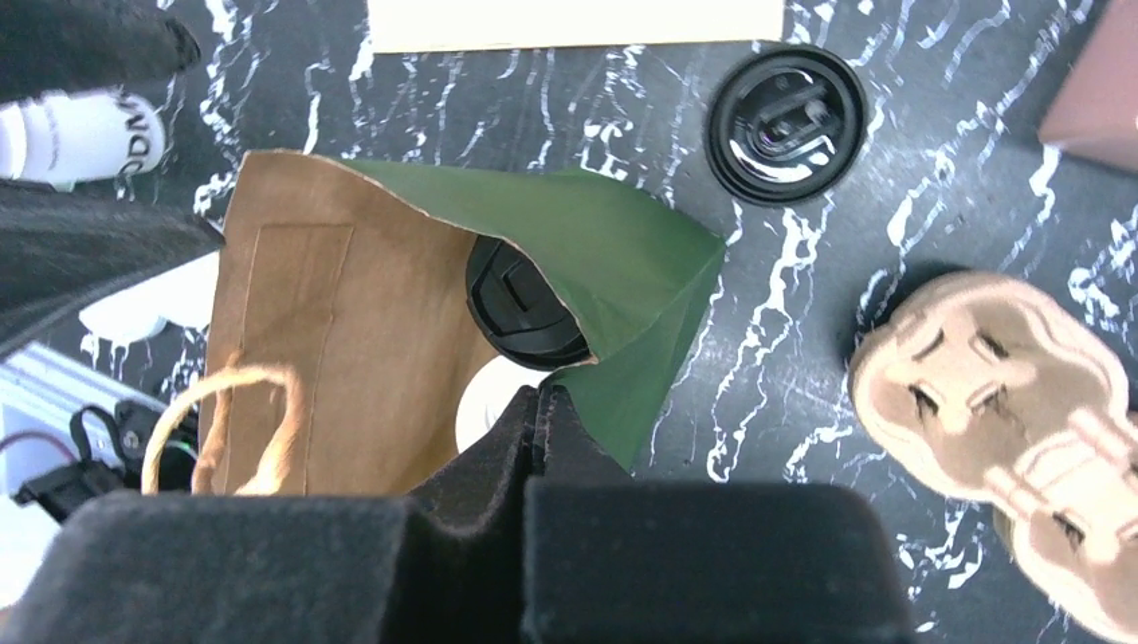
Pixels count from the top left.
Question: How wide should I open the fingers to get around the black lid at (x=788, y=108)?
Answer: 8.4 cm

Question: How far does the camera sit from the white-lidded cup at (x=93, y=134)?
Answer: 41.9 cm

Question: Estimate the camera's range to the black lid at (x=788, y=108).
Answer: 31.6 cm

